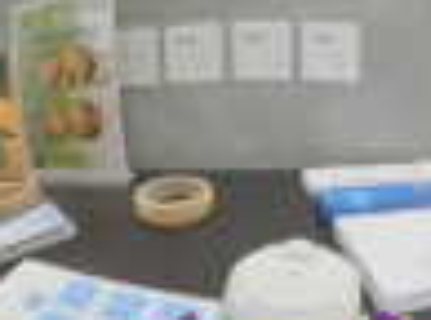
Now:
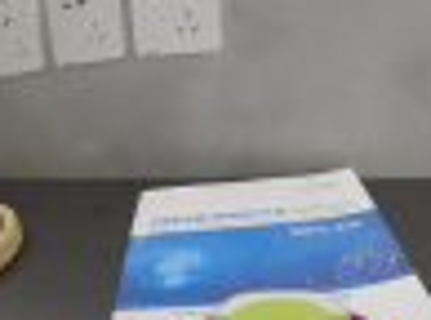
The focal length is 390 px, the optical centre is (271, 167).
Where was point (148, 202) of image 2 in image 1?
[311, 175]
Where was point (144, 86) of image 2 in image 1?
[300, 101]
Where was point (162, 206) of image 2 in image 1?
[324, 176]
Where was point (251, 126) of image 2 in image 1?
[369, 132]
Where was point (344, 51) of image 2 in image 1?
[427, 85]
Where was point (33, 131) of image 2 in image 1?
[197, 129]
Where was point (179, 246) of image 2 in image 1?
[354, 193]
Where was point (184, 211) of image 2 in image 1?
[341, 178]
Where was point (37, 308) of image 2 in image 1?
[259, 233]
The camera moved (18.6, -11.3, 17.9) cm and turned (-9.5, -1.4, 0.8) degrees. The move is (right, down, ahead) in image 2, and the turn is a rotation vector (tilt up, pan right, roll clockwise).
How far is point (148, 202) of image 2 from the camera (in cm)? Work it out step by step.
Same point in image 1: (311, 175)
Lens distortion: too large to triangulate
Depth by eye ≈ 35.7 cm
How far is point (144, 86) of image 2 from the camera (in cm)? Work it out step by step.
Same point in image 1: (300, 101)
Lens distortion: too large to triangulate
Depth by eye ≈ 37.8 cm
